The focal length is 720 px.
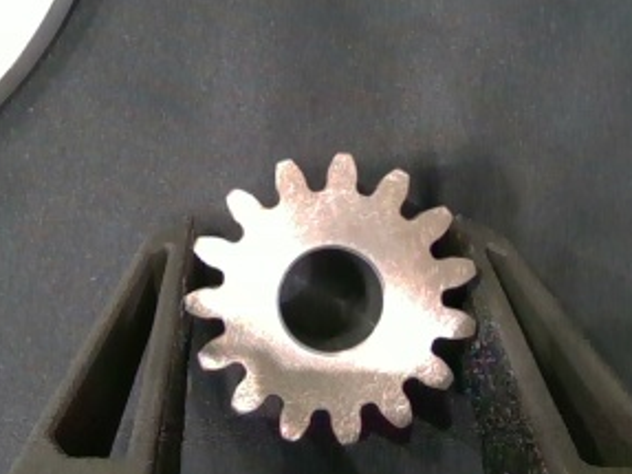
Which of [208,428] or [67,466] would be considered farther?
[208,428]

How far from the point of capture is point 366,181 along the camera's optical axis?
12.9cm

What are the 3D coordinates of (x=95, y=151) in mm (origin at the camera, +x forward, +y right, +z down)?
(127, -40, -15)

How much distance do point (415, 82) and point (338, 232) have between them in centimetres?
3.8

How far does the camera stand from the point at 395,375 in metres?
0.104

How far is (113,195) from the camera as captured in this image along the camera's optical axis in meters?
0.127

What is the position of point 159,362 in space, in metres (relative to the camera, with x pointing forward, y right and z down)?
(0.088, -0.020, 0.016)

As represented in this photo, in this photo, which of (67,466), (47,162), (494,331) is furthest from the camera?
(47,162)

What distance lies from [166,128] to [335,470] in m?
0.069

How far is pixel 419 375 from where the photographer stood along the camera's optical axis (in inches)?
4.12

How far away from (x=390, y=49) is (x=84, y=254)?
0.217 ft

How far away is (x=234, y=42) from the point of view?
129mm

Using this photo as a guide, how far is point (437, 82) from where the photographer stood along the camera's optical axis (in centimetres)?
13.1

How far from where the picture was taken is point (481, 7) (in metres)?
0.131

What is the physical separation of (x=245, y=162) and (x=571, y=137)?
0.191 ft

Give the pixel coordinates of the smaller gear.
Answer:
(324,303)

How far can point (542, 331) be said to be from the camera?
98 millimetres
